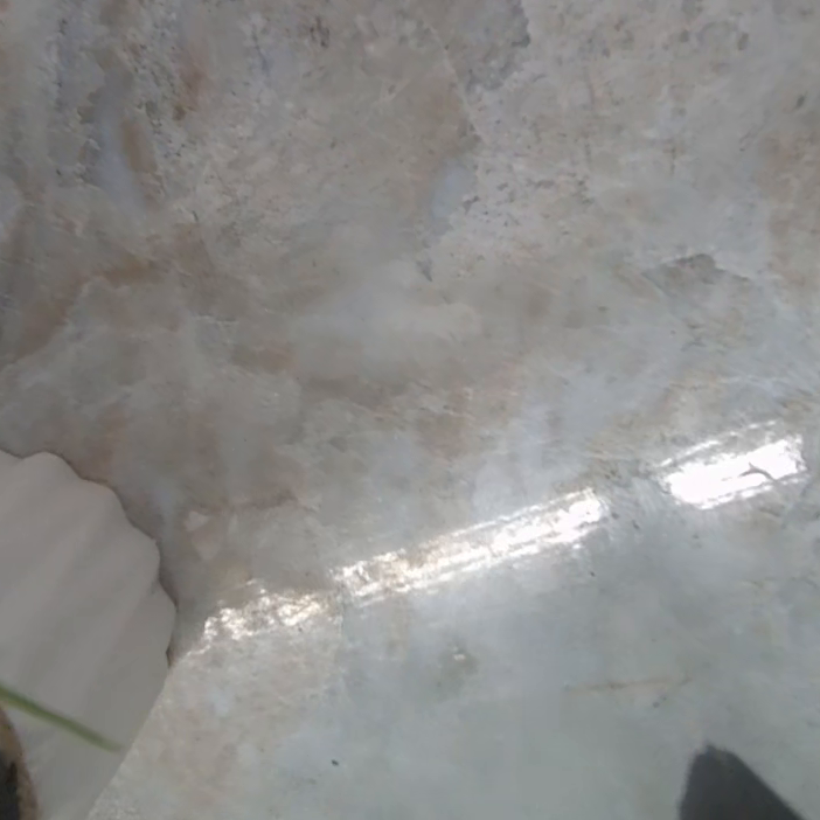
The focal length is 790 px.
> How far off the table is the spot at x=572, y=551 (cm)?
0.0 cm
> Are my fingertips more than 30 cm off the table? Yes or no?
No
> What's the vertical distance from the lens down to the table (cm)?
20.0 cm
